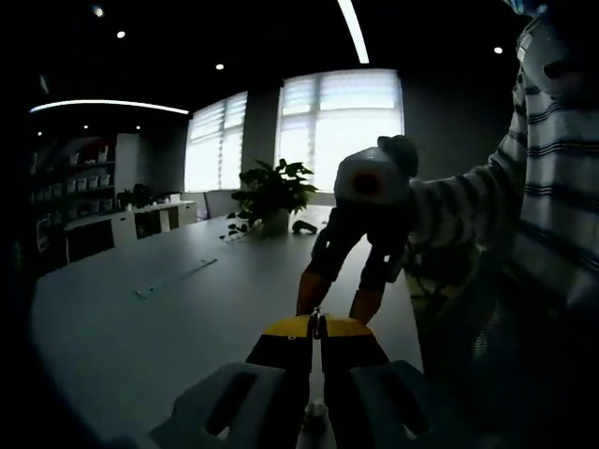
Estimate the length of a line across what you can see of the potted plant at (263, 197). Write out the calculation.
True size: about 39.3 cm
Edges: (231, 197), (309, 197)
Size in pixels = 309 - 231 = 78 px
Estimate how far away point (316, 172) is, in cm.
263.3
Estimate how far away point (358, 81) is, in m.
2.165
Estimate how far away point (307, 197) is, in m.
1.024
